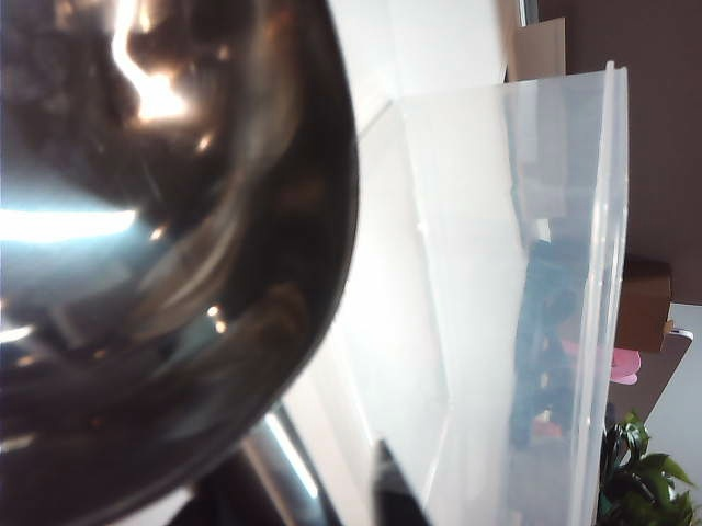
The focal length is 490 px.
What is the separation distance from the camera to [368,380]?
0.27 meters

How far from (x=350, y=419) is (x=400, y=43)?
0.675 feet

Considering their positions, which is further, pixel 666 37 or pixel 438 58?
pixel 666 37

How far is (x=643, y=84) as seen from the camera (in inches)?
23.72

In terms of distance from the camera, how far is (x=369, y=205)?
260 mm

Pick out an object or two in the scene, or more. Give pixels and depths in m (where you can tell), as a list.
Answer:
- green plant [642, 472]: 0.730 m
- shiny bowl [165, 241]
- box wall [517, 275]

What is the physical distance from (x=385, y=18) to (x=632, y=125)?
0.54 meters

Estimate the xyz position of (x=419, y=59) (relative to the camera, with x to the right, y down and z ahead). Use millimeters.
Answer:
(38, -128, 309)

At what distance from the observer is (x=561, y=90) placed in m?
0.23

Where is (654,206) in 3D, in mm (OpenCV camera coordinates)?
(471, -94, 794)

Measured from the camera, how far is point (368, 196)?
25.9 centimetres

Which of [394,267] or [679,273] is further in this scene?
[679,273]

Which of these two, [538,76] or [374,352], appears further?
[538,76]

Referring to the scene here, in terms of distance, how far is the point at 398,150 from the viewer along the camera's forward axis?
291 millimetres

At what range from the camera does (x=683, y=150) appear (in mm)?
674

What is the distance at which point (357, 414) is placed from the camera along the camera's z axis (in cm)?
26.2

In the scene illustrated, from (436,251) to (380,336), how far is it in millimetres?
102

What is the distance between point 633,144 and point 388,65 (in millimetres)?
564
